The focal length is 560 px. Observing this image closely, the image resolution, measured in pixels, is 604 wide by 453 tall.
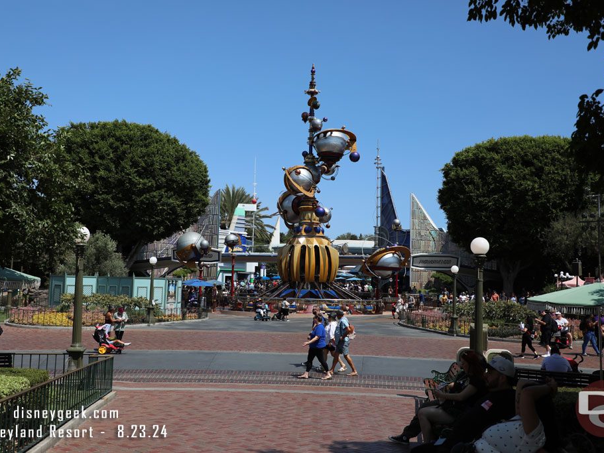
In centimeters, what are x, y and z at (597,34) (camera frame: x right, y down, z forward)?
(440, -285, 837)

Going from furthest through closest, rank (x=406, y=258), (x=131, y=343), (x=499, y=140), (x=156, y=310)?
(x=499, y=140) > (x=406, y=258) > (x=156, y=310) > (x=131, y=343)

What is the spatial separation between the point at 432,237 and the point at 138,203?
30.4 metres

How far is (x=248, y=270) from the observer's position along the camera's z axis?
257 ft

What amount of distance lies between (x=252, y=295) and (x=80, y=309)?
31.6 meters

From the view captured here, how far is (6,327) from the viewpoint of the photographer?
2312cm

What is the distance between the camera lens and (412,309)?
119 feet

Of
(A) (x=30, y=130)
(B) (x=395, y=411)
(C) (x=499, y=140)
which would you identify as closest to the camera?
(B) (x=395, y=411)

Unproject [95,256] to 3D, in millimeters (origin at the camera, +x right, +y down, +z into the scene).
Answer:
(-15268, 2202, 41474)

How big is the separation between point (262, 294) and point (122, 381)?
28.2 metres

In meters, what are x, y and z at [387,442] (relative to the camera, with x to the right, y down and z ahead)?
(1.18, 2.99, 7.78)

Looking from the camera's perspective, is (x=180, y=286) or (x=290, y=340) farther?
(x=180, y=286)

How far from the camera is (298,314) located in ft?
118

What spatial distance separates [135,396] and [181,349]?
256 inches

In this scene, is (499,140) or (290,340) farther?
(499,140)

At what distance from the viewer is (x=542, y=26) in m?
8.51

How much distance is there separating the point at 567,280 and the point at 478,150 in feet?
44.4

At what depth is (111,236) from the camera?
46598 mm

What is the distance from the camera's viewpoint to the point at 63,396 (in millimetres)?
8166

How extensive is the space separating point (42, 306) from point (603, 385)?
25933 millimetres

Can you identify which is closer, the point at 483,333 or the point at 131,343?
the point at 483,333

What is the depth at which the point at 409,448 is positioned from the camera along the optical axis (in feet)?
24.8

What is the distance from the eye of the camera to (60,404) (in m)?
8.03
